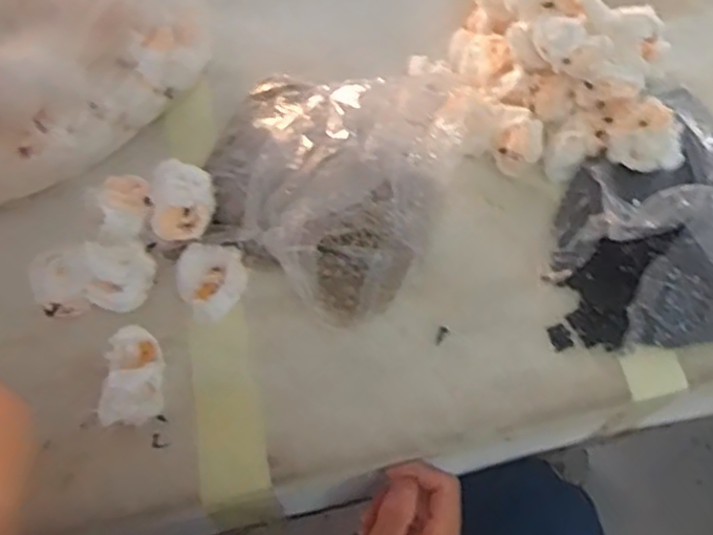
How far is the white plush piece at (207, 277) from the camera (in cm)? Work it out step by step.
Opposite edges: (211, 244), (211, 322)
Real size ~ 5.8 cm
Size in the image = 322 - 244 = 78 px
Focal length ~ 700 px
Depth = focal length * real size / size in the image = 700 * 5.8 / 78 = 52.1 cm
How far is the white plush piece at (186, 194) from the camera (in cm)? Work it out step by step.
Opposite edges: (177, 159), (177, 241)
Real size ~ 6.2 cm
Size in the image = 241 - 159 = 82 px
Depth = focal length * real size / size in the image = 700 * 6.2 / 82 = 52.9 cm
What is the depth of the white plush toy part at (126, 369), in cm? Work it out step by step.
Opposite edges: (133, 324), (130, 424)
Real size ~ 7.0 cm
Size in the image = sqrt((133 - 130)**2 + (424 - 324)**2) = 100 px
Depth = focal length * real size / size in the image = 700 * 7.0 / 100 = 49.0 cm
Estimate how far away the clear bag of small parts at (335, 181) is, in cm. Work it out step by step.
Opposite edges: (205, 164), (452, 162)
Real size ~ 19.6 cm
Size in the image = sqrt((452 - 205)**2 + (164 - 162)**2) = 247 px
Depth = focal length * real size / size in the image = 700 * 19.6 / 247 = 55.5 cm
